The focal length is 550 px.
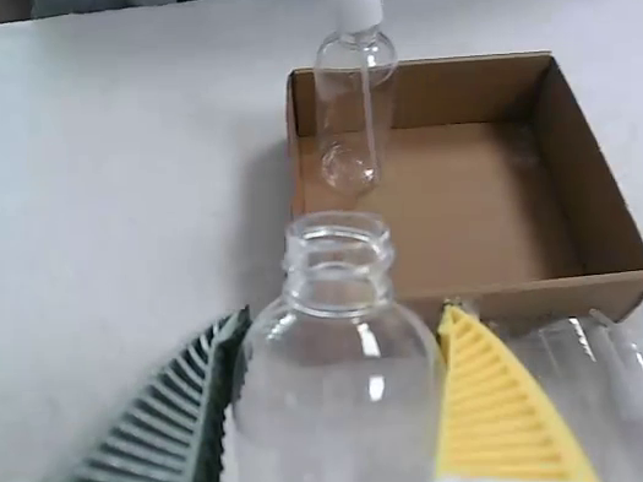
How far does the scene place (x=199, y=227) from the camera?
0.322 m

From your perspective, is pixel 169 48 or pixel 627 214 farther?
pixel 169 48

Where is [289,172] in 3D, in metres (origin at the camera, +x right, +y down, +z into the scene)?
(-0.020, -0.043, 0.341)

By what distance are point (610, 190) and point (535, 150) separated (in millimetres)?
77

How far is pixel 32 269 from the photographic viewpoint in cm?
31.1

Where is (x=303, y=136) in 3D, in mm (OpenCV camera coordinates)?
(-12, -70, 367)

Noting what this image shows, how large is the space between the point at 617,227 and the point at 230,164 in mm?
220

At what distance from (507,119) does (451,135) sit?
37mm

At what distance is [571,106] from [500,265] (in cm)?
10.0

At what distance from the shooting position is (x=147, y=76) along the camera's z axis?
1.348 ft

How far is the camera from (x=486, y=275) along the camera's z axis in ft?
0.996

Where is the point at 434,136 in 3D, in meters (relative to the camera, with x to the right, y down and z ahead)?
(0.075, -0.069, 0.369)

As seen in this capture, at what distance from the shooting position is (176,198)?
33.7 centimetres

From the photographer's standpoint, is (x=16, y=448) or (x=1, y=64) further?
(x=1, y=64)

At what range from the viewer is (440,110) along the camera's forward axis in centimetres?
36.2

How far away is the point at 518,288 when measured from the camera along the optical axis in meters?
0.247

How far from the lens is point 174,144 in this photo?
0.366 meters

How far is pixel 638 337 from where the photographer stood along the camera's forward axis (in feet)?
0.885

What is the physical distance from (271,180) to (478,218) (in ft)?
0.412

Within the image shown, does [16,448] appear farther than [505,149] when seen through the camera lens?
No

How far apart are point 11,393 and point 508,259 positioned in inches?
10.53
